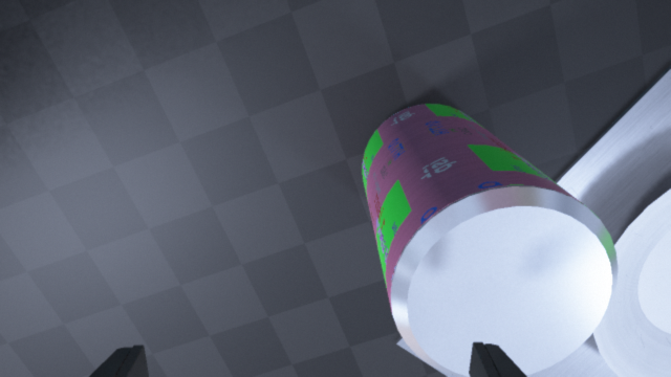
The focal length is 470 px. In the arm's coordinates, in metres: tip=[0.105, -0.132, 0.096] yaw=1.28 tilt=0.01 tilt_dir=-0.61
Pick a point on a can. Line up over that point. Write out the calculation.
Can: at (481, 244)
Going straight down, the gripper lands at: (318, 164)
Offset right in the picture ≈ 0.046 m
Offset up in the picture ≈ 0.019 m (as if seen from straight overhead; perspective puts the point's pixel below the landing spot)
Picture right, in the arm's axes = (cos(yaw), sin(yaw)) = (cos(1.28), sin(1.28)) = (0.287, 0.958)
Picture up, in the arm's axes = (-sin(yaw), cos(yaw)) = (-0.958, 0.287)
Move = offset right × picture right + offset up × picture up = 0.046 × (0.287, 0.958) + 0.019 × (-0.958, 0.287) = (-0.005, 0.050) m
Target = tip + move = (0.105, -0.132) + (-0.005, 0.050) = (0.100, -0.082) m
Length of the move = √((-0.005)² + 0.050²) = 0.050 m
Already lined up (within 0.02 m)? 0.050 ≥ 0.02, so no
